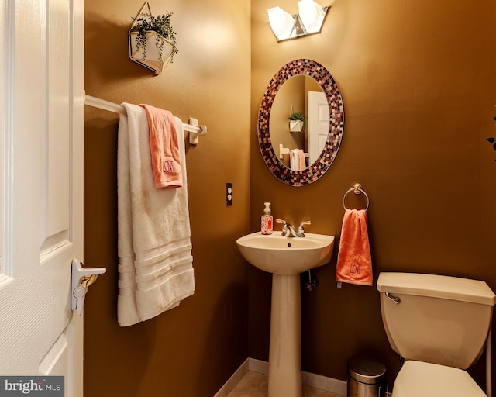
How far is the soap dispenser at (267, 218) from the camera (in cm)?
211.5
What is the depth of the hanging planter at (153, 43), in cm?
120.8
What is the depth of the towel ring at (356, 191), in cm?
193.5
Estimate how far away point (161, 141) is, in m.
1.235
